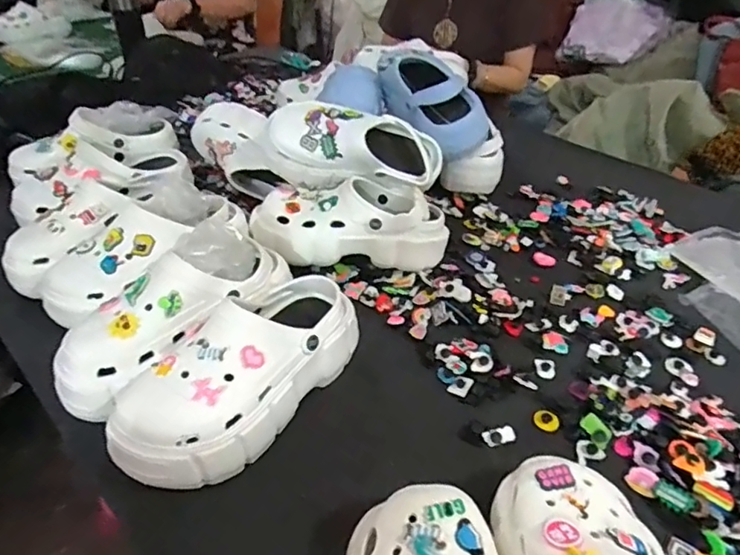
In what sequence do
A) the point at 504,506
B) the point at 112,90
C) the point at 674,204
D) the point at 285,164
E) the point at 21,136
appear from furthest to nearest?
the point at 674,204, the point at 112,90, the point at 21,136, the point at 285,164, the point at 504,506

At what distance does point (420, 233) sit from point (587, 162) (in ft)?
3.067

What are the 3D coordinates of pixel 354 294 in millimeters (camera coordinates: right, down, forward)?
(-20, 23, 700)

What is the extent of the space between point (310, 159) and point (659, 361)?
1.616 ft

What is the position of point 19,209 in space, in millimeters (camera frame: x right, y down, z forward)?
(-503, -98, 777)

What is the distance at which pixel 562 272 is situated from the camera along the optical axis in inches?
29.30

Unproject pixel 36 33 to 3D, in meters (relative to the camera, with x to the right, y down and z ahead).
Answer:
(-1.209, -0.883, 1.961)

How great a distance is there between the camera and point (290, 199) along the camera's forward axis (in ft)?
2.434

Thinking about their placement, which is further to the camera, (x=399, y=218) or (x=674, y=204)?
(x=674, y=204)

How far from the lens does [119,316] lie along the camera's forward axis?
0.529m

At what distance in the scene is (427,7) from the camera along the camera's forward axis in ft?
4.445

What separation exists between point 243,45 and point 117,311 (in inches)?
75.42

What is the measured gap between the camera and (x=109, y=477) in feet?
4.275

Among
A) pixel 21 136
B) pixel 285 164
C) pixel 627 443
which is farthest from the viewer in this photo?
pixel 21 136

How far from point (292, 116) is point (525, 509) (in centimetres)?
54.2

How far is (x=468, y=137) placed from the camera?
2.622 feet

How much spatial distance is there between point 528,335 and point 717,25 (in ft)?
6.360

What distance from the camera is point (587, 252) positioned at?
30.49 inches

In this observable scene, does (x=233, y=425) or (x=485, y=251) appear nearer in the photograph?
(x=233, y=425)

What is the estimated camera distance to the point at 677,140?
1.367 meters

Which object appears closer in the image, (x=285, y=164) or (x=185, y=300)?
(x=185, y=300)

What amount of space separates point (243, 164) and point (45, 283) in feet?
1.029

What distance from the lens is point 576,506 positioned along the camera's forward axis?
397 mm
